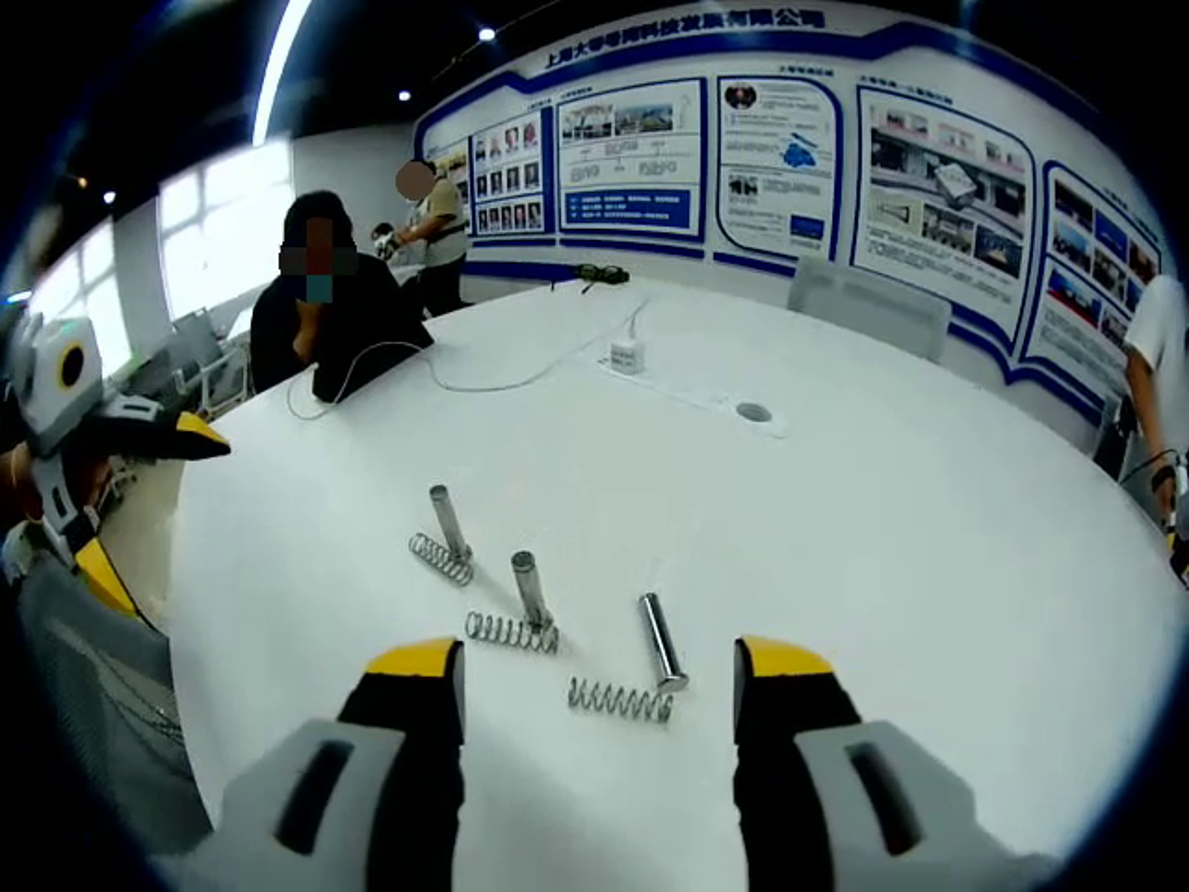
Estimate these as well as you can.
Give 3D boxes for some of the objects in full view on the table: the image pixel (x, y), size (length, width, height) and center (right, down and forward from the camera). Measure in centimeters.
1. metal pin: [524, 567], [1.2, 0.8, 5.7], [-3.1, 7.8, 18.8] cm
2. metal pin: [446, 515], [1.3, 0.9, 5.7], [-9.1, 5.1, 23.1] cm

